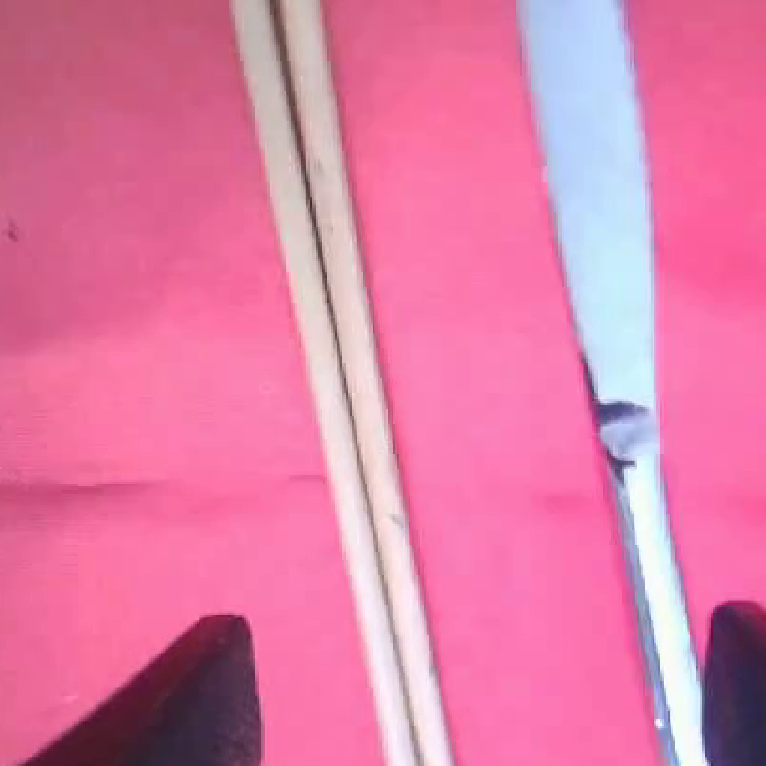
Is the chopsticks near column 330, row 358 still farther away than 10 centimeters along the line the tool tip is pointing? No.
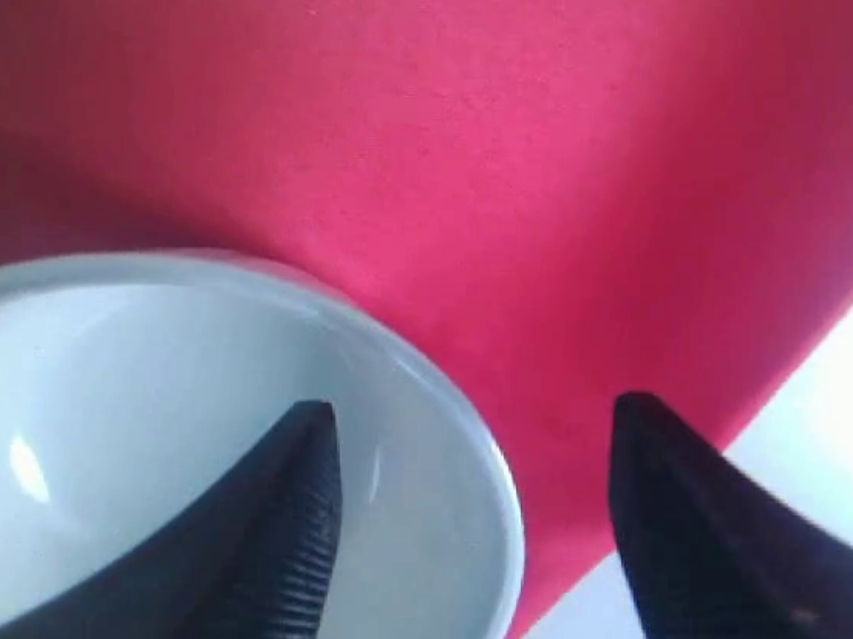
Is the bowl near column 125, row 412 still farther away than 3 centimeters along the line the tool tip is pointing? Yes.
